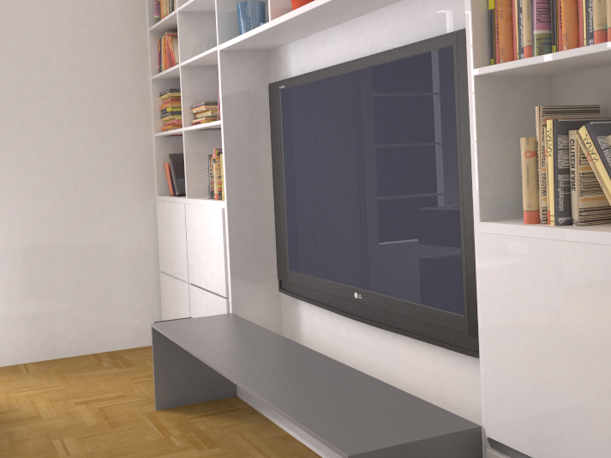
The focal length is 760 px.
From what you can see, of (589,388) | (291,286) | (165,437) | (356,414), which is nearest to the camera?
(589,388)

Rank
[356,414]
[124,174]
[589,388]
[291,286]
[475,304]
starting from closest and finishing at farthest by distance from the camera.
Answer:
[589,388], [356,414], [475,304], [291,286], [124,174]

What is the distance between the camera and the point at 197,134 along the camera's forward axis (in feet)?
14.9

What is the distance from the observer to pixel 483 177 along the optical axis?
2160mm

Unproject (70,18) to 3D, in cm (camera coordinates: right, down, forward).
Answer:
(-154, -138, 482)

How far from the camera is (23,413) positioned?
12.6ft

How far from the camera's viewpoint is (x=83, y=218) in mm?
4939

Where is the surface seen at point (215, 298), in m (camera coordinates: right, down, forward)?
(-0.49, 0.38, 4.18)

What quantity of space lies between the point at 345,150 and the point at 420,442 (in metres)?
1.40

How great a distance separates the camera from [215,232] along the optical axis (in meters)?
4.10

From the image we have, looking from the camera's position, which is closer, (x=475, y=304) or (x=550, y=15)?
(x=550, y=15)

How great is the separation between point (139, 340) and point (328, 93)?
2617mm

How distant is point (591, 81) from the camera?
6.97ft

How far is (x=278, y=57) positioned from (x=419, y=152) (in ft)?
4.66

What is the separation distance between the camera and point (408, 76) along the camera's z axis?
2751 mm

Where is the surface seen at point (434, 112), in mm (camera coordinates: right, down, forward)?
(444, -401, 2630)

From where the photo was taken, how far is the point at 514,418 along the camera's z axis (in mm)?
2085

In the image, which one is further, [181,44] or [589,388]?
[181,44]

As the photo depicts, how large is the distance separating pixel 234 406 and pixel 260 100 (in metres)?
1.58

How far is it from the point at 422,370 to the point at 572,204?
1.22 m

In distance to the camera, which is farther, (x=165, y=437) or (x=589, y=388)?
(x=165, y=437)

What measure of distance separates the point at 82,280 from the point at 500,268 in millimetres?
3514

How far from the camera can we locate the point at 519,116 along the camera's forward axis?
221 centimetres
